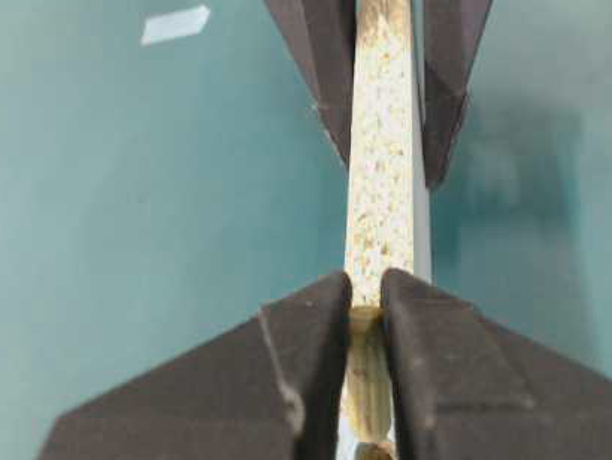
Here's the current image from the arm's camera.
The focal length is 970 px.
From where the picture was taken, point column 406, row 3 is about 0.285 m away.
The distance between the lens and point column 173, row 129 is 0.364 m.
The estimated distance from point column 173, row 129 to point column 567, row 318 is 0.172 m.
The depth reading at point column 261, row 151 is 0.341 m.
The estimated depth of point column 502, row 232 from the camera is 0.284 m.
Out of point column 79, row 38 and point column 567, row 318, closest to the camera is point column 567, row 318.
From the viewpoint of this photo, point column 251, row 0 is 0.420 m away.
